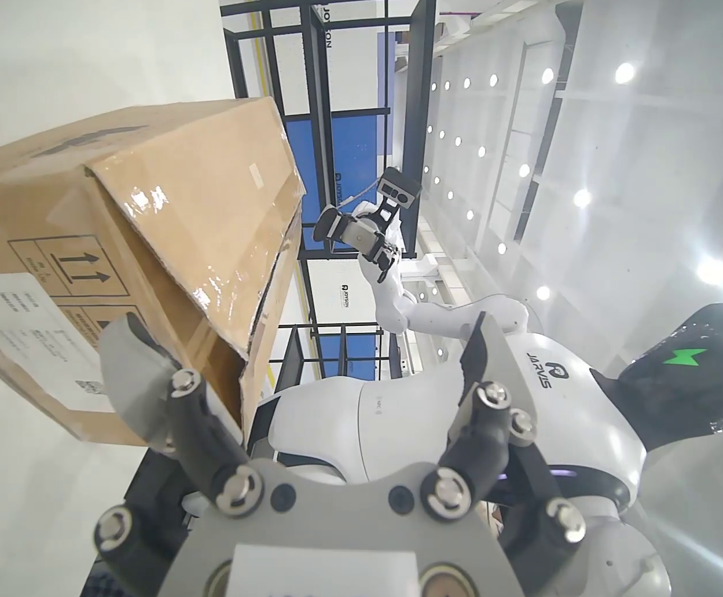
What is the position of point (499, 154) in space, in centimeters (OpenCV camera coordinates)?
(254.3, -265.9, 518.9)

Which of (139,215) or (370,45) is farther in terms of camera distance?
(370,45)

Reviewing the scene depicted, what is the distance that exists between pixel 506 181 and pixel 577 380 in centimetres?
582.1

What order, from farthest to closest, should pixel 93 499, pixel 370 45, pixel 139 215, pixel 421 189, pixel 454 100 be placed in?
pixel 454 100 > pixel 370 45 > pixel 421 189 > pixel 93 499 > pixel 139 215

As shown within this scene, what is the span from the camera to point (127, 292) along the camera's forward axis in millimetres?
121

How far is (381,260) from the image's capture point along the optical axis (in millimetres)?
474

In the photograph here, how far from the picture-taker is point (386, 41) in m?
2.204

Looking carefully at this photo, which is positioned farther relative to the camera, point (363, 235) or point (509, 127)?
point (509, 127)

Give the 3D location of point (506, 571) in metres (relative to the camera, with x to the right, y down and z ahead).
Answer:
(0.027, 0.049, 0.047)

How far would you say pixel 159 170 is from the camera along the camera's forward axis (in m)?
0.121

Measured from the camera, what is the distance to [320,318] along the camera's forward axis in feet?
13.767

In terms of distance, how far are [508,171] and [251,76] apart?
4.668 m

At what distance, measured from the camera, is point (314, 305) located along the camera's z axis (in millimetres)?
4045

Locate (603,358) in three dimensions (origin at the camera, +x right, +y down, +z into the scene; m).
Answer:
(3.609, 0.886, 4.148)

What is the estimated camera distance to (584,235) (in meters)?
4.279

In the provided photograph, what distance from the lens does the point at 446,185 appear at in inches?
251.45

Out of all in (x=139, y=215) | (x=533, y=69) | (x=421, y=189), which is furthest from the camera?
(x=533, y=69)

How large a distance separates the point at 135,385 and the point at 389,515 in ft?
0.249

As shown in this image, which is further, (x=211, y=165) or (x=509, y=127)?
(x=509, y=127)

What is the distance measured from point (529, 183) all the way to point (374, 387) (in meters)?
5.588

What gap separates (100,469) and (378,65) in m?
3.194

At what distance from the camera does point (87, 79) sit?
231mm

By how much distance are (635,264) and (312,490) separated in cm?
525.0
